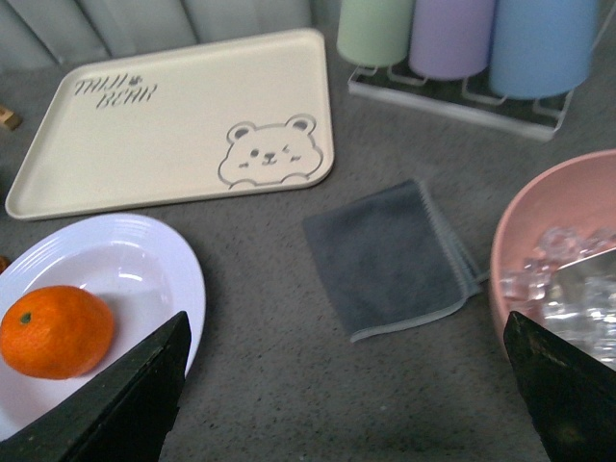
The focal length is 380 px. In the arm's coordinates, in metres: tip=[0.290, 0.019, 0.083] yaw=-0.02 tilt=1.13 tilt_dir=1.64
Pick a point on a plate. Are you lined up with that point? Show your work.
Plate: pixel (221, 119)
Going straight down, the gripper lands at: (372, 430)
Gap right in the image ≈ -0.152 m
Gap up in the image ≈ 0.342 m
Image right, in the arm's axes = (cos(yaw), sin(yaw)) = (cos(-0.02), sin(-0.02)) = (1.000, -0.020)
Image up, in the arm's axes = (-sin(yaw), cos(yaw)) = (0.020, 1.000)
Move = gap right × image right + gap up × image up = -0.152 × (1.000, -0.020) + 0.342 × (0.020, 1.000) = (-0.145, 0.345) m
New position = tip + move = (0.290, 0.019) + (-0.145, 0.345) = (0.145, 0.364) m
Distance to move = √((-0.145)² + 0.345²) = 0.374 m
Lined up (within 0.02 m)? 0.374 ≥ 0.02, so no
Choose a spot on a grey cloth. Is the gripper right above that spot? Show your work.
Grey cloth: pixel (397, 269)
Going straight down, the gripper lands at: (372, 430)
Gap right in the image ≈ 0.032 m
Gap up in the image ≈ 0.122 m
Image right, in the arm's axes = (cos(yaw), sin(yaw)) = (cos(-0.02), sin(-0.02)) = (1.000, -0.020)
Image up, in the arm's axes = (-sin(yaw), cos(yaw)) = (0.020, 1.000)
Move = gap right × image right + gap up × image up = 0.032 × (1.000, -0.020) + 0.122 × (0.020, 1.000) = (0.034, 0.121) m
New position = tip + move = (0.290, 0.019) + (0.034, 0.121) = (0.324, 0.140) m
Distance to move = √(0.034² + 0.121²) = 0.126 m
Lined up (within 0.02 m)? 0.126 ≥ 0.02, so no
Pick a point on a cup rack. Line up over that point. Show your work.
Cup rack: pixel (467, 100)
Going straight down, the gripper lands at: (372, 430)
Gap right in the image ≈ 0.131 m
Gap up in the image ≈ 0.319 m
Image right, in the arm's axes = (cos(yaw), sin(yaw)) = (cos(-0.02), sin(-0.02)) = (1.000, -0.020)
Image up, in the arm's axes = (-sin(yaw), cos(yaw)) = (0.020, 1.000)
Move = gap right × image right + gap up × image up = 0.131 × (1.000, -0.020) + 0.319 × (0.020, 1.000) = (0.137, 0.316) m
New position = tip + move = (0.290, 0.019) + (0.137, 0.316) = (0.427, 0.335) m
Distance to move = √(0.137² + 0.316²) = 0.344 m
Lined up to begin with (within 0.02 m)? 0.344 ≥ 0.02, so no
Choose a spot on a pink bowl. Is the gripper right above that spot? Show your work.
Pink bowl: pixel (574, 192)
Going straight down, the gripper lands at: (372, 430)
Gap right in the image ≈ 0.156 m
Gap up in the image ≈ 0.138 m
Image right, in the arm's axes = (cos(yaw), sin(yaw)) = (cos(-0.02), sin(-0.02)) = (1.000, -0.020)
Image up, in the arm's axes = (-sin(yaw), cos(yaw)) = (0.020, 1.000)
Move = gap right × image right + gap up × image up = 0.156 × (1.000, -0.020) + 0.138 × (0.020, 1.000) = (0.159, 0.135) m
New position = tip + move = (0.290, 0.019) + (0.159, 0.135) = (0.449, 0.154) m
Distance to move = √(0.159² + 0.135²) = 0.209 m
Lined up (within 0.02 m)? 0.209 ≥ 0.02, so no
